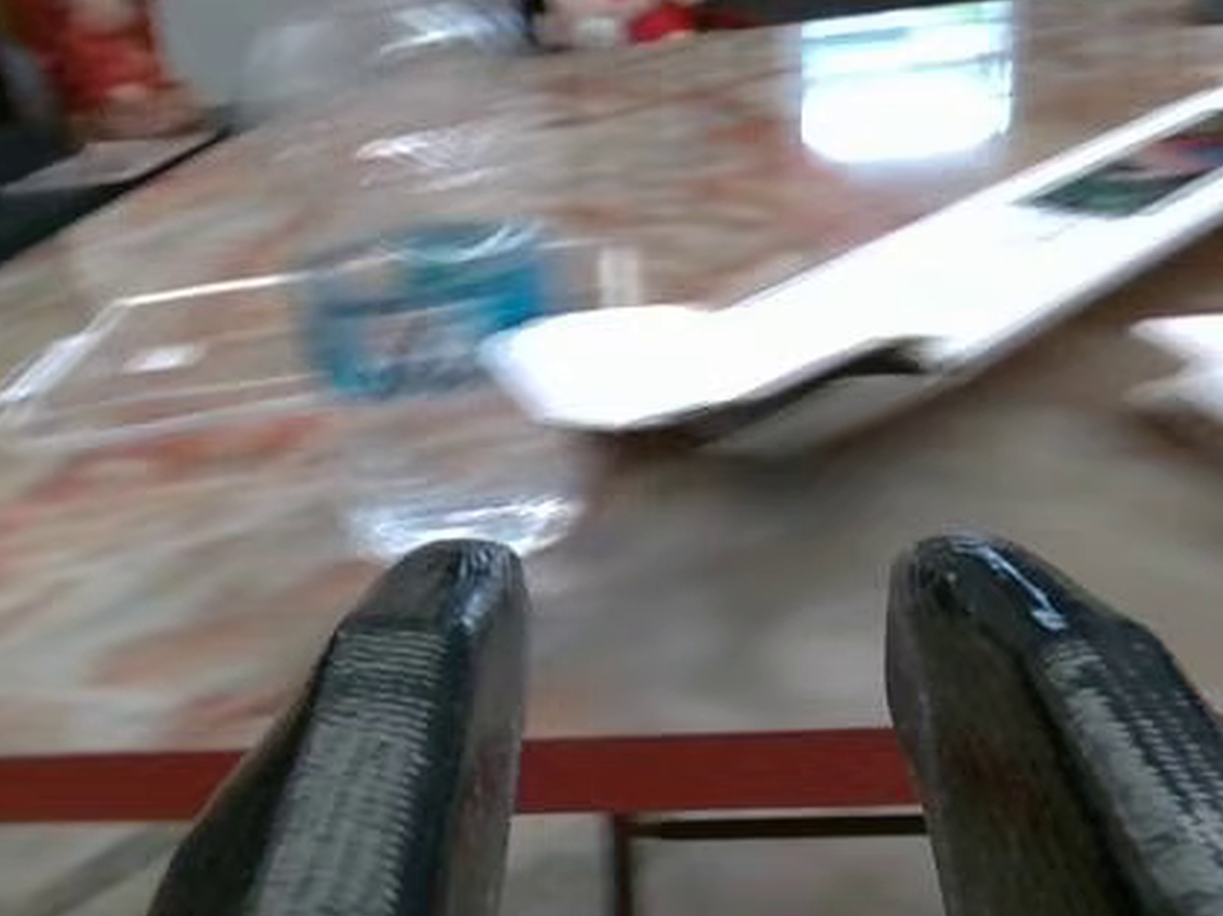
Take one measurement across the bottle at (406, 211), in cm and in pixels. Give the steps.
Real span ≈ 4.6 cm
Endpoints: (309, 232), (529, 185)
Apparent span = sqrt((529 - 309)^2 + (232 - 185)^2) = 225 px
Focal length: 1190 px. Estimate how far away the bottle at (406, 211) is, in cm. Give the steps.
Depth = focal length * real span / apparent span = 1190 * 4.6 / 225 = 24.3 cm
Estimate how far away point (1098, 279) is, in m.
0.285
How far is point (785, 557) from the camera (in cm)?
25.4
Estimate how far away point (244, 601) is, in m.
0.267
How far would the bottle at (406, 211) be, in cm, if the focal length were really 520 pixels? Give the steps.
Depth = focal length * real span / apparent span = 520 * 4.6 / 225 = 10.6 cm
